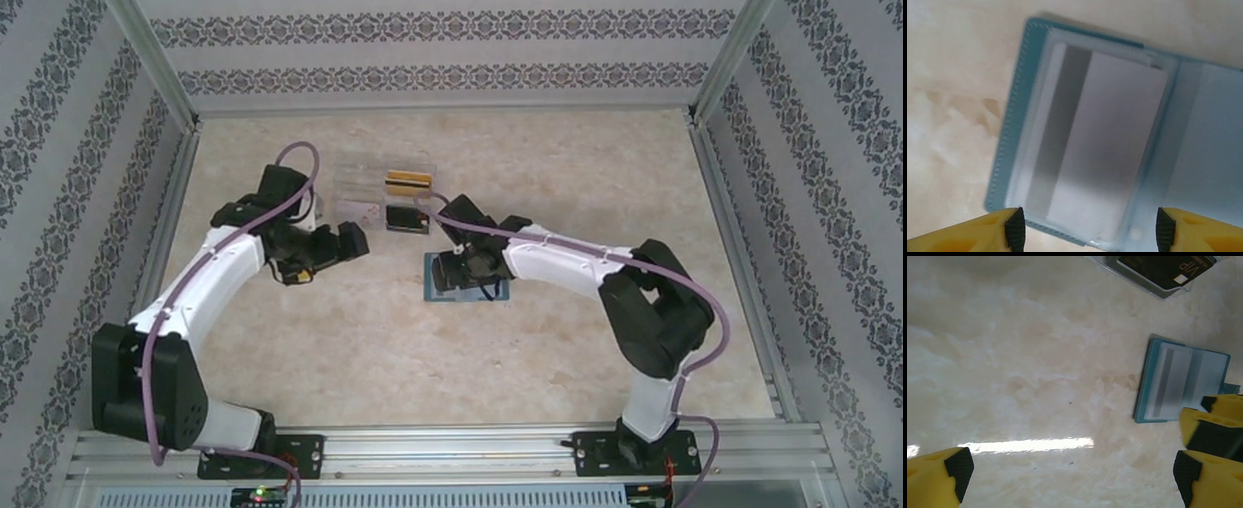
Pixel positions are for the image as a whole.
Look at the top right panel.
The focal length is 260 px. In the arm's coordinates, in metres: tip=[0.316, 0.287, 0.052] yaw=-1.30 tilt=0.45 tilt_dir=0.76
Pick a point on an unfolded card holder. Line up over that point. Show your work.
Unfolded card holder: pixel (1228, 139)
Where the gripper would land: (1105, 193)
Gap right in the picture ≈ 0.053 m
Gap up in the picture ≈ 0.027 m
Picture right, in the arm's axes = (cos(yaw), sin(yaw)) = (cos(-1.30), sin(-1.30)) = (0.267, -0.964)
Picture up, in the arm's axes = (-sin(yaw), cos(yaw)) = (0.964, 0.267)
Move = gap right × picture right + gap up × picture up = 0.053 × (0.267, -0.964) + 0.027 × (0.964, 0.267) = (0.040, -0.044) m
Goal = tip + move = (0.316, 0.287) + (0.040, -0.044) = (0.356, 0.243) m
Distance to move = √(0.040² + (-0.044)²) = 0.059 m
Lined up before moving (within 0.02 m)? 0.059 ≥ 0.02, so no
